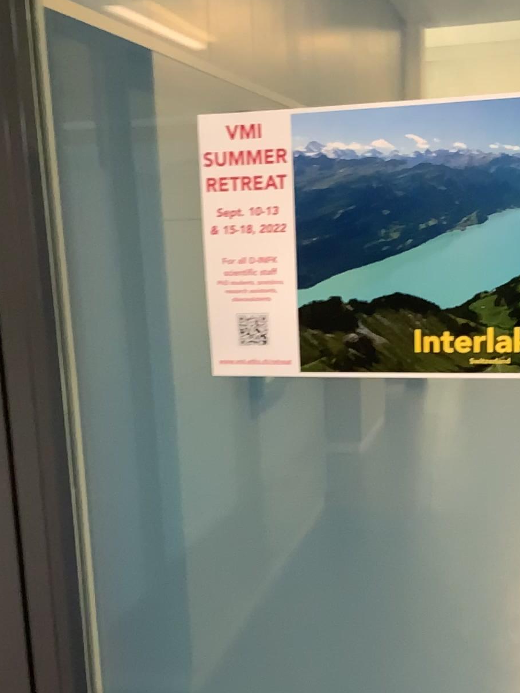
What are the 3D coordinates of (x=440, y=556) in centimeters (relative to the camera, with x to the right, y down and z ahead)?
(84, 97, 422)

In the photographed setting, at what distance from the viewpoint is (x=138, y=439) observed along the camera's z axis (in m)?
3.07

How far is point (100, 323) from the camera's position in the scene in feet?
9.78

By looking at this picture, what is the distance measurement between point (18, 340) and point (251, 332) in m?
0.28

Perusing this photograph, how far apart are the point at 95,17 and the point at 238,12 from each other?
1.30m

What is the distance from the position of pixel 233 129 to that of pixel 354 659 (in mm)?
2628

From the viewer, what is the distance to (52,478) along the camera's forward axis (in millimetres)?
1175

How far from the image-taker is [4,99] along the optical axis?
108 centimetres

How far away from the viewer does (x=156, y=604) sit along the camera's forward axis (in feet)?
10.2

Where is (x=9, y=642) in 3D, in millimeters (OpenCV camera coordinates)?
(-327, 386, 1203)

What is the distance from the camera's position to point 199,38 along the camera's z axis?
322cm

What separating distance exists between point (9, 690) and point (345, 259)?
0.72 metres

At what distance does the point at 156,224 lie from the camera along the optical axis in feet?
9.55

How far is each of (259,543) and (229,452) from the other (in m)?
0.58

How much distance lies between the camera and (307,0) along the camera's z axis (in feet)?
15.0

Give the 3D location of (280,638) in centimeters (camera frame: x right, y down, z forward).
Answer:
(8, 111, 348)

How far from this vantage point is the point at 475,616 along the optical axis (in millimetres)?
3576

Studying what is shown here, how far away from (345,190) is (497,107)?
7.1 inches
